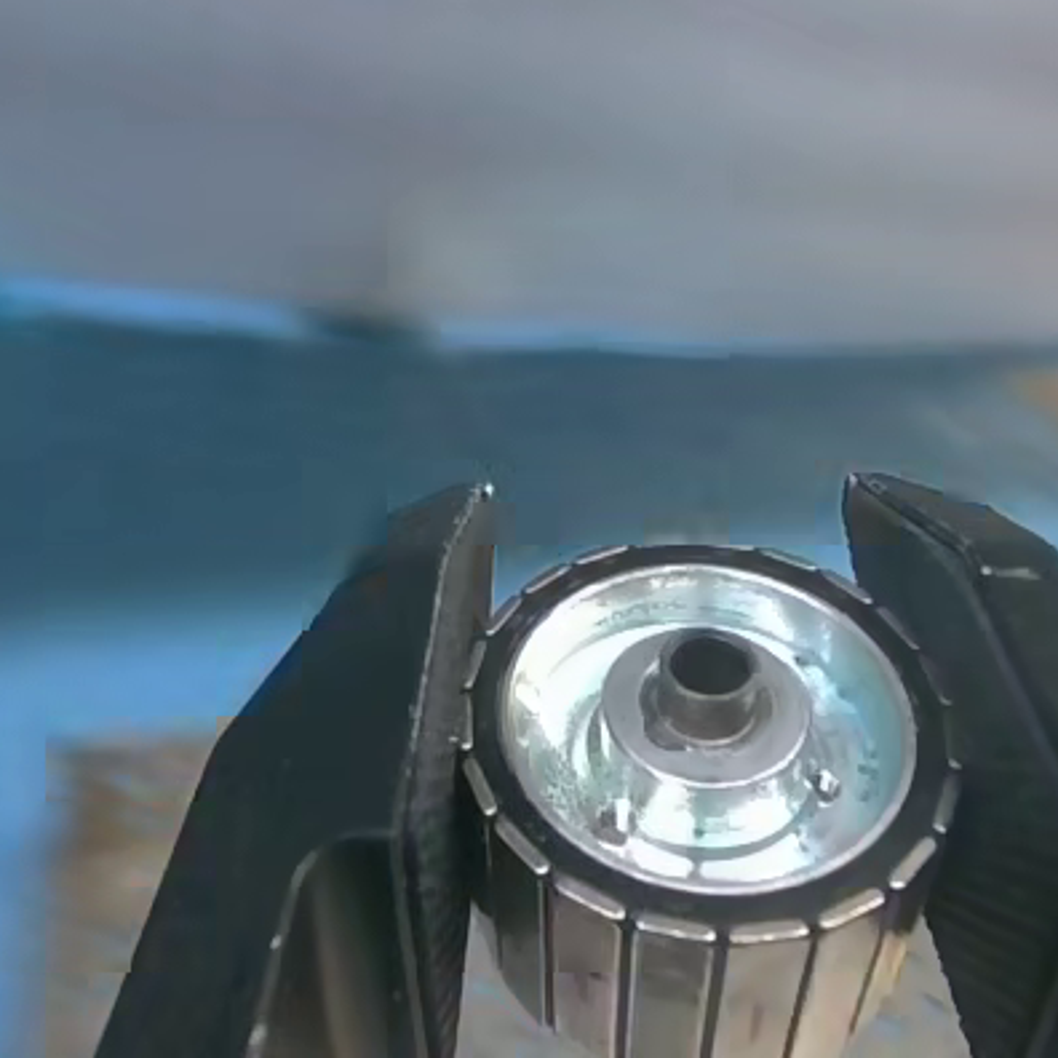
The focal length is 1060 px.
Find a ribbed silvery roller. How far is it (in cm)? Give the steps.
Pixel: (709, 770)
Edges: (466, 801), (955, 801)
Size in pixels = 955 - 466 = 489 px
Real size ≈ 3.2 cm
Distance = focal length · real size / size in pixels = 1060 · 3.2 / 489 = 6.9 cm
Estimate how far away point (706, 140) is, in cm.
57.4
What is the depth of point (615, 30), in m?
0.526
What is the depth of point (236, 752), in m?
0.064
